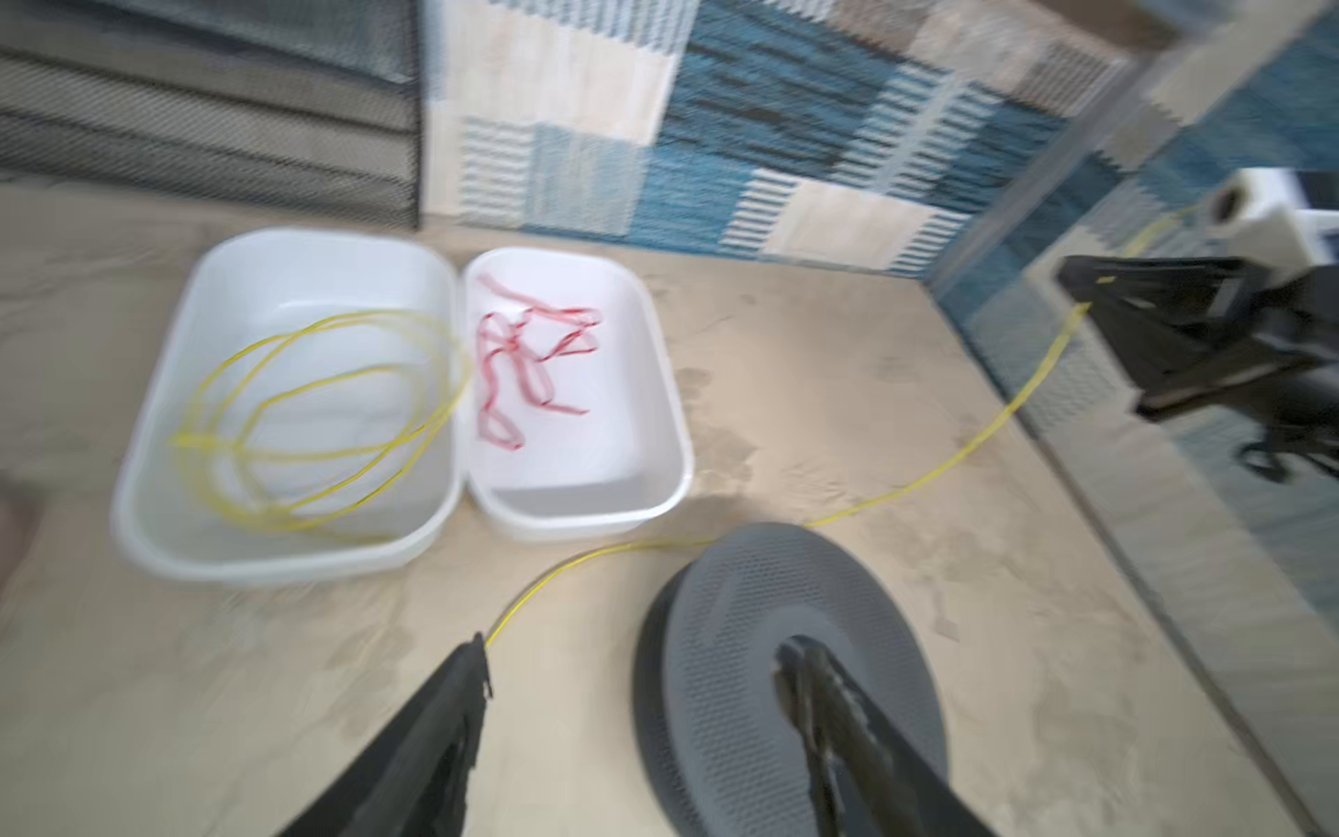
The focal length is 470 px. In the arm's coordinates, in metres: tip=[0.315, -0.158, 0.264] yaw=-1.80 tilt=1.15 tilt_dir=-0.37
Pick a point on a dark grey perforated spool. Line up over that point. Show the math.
Dark grey perforated spool: pixel (724, 637)
Going straight down, the gripper lands at: (509, 758)
Error right in the image ≈ 0.115 m
Error up in the image ≈ 0.054 m
Image right, in the arm's axes = (cos(yaw), sin(yaw)) = (cos(-1.80), sin(-1.80)) = (-0.227, -0.974)
Image up, in the arm's axes = (-sin(yaw), cos(yaw)) = (0.974, -0.227)
Move = error right × image right + error up × image up = 0.115 × (-0.227, -0.974) + 0.054 × (0.974, -0.227) = (0.026, -0.124) m
Target = tip + move = (0.315, -0.158) + (0.026, -0.124) = (0.341, -0.282) m
Length of the move = √(0.026² + (-0.124)²) = 0.127 m
Already lined up (within 0.02 m)? 0.127 ≥ 0.02, so no
